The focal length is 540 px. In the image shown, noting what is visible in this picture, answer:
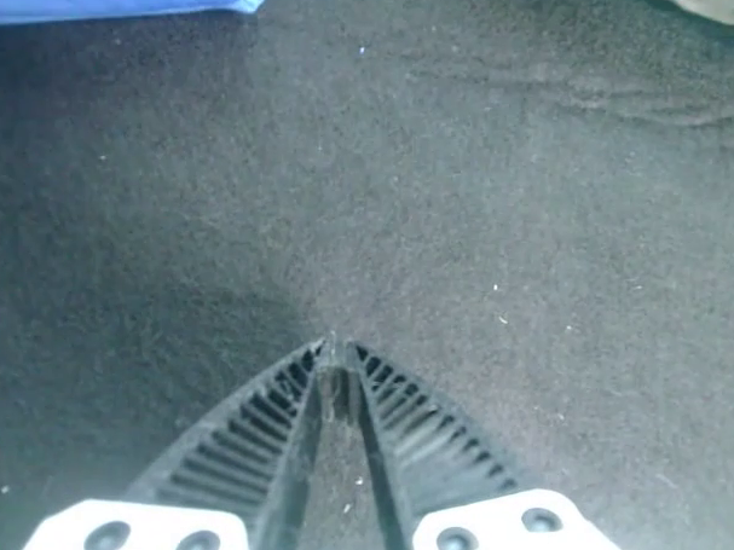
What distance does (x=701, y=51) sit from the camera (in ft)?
0.623

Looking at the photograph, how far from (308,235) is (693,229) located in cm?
12.5

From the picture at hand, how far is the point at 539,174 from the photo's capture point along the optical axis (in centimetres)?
16.8

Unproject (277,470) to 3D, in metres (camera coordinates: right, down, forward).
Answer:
(-0.015, 0.032, 0.090)

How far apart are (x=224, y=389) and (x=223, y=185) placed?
0.054 metres

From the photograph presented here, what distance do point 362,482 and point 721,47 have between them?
19.4 cm

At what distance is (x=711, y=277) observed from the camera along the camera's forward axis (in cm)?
17.3

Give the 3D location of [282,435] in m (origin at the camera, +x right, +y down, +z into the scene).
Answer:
(-0.015, 0.028, 0.097)

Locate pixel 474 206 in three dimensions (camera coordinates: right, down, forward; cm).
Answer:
(3.2, -2.1, 16.1)

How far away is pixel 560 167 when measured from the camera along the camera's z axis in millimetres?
170

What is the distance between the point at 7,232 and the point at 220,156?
0.179 ft

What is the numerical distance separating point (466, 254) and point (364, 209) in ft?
0.106

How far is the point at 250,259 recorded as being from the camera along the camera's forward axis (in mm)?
147

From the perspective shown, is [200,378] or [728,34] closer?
[200,378]

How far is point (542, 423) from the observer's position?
0.153m

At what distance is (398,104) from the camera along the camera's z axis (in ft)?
0.535

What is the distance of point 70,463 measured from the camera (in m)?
0.131

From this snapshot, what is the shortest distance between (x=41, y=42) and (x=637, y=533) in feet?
0.693

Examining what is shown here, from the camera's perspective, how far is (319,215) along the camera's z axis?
0.152m

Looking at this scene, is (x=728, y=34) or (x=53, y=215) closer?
(x=53, y=215)
